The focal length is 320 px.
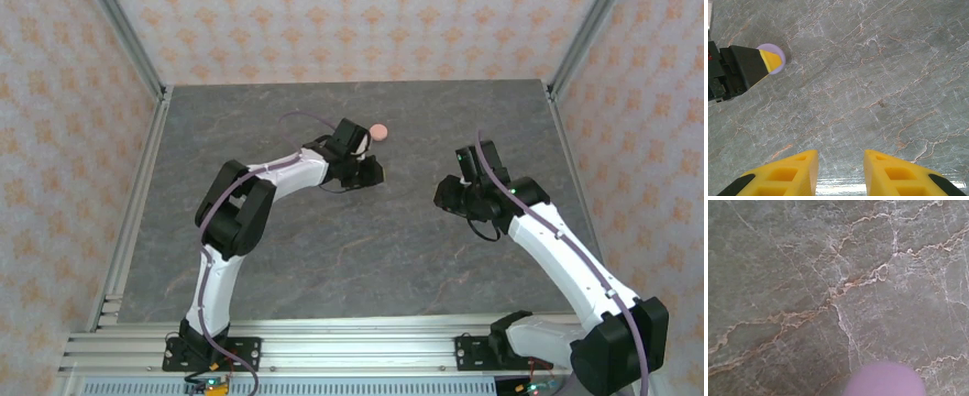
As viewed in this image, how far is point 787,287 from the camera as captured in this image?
10.7 centimetres

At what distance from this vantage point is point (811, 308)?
111 millimetres

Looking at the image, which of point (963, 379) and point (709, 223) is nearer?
point (709, 223)

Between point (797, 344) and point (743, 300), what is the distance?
2.2 cm

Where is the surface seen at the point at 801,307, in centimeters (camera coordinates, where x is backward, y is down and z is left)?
(-10.9, 0.3, 1.2)

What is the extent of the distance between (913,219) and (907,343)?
50 millimetres

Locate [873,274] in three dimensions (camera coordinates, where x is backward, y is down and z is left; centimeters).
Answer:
(-12.3, -0.9, -1.4)

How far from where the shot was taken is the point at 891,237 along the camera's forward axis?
12.7cm

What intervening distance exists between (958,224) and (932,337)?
0.172 ft

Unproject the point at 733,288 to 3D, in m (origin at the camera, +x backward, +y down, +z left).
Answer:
(-0.099, -0.002, 0.031)

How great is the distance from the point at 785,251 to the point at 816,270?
0.012m

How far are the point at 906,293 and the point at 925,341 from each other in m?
0.023

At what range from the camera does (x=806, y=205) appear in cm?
11.1

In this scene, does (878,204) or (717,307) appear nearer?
(717,307)

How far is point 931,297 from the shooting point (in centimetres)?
13.7

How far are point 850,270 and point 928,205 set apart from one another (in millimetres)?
48

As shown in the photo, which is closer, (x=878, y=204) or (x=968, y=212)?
(x=878, y=204)

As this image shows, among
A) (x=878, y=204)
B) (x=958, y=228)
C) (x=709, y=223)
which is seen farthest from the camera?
(x=958, y=228)

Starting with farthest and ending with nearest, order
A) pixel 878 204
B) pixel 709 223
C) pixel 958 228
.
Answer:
pixel 958 228 → pixel 878 204 → pixel 709 223

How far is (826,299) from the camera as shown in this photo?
0.114 meters

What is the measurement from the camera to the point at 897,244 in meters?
0.129

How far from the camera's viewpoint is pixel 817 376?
4.39 inches

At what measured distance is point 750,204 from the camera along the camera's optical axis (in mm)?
102
